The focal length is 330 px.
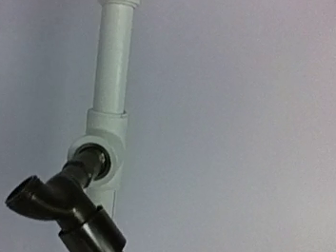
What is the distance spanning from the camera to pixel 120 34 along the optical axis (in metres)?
0.239

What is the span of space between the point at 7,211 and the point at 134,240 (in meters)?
0.272

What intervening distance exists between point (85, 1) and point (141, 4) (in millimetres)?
125

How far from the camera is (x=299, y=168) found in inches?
26.92

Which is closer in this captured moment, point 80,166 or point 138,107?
point 80,166

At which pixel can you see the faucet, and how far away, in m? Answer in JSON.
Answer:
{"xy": [74, 222], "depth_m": 0.159}

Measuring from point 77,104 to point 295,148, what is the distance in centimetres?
47.7

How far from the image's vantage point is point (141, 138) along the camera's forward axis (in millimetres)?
654

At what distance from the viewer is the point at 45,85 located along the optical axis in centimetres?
64.5

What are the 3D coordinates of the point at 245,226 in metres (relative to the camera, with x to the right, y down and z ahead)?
(0.166, 0.209, 0.657)

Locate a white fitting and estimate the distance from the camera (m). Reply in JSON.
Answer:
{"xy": [104, 152], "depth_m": 0.232}

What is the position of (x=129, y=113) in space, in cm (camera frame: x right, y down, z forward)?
(-7.7, -2.5, 65.7)

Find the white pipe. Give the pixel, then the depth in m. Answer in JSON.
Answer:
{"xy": [116, 55], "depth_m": 0.242}

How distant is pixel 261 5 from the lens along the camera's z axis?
716mm

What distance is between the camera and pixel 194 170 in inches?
25.91

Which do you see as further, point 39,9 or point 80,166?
point 39,9

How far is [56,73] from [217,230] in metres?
0.468

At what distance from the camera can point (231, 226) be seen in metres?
0.653

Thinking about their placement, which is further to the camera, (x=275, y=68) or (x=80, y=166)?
(x=275, y=68)

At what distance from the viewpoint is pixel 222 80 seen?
0.685 meters
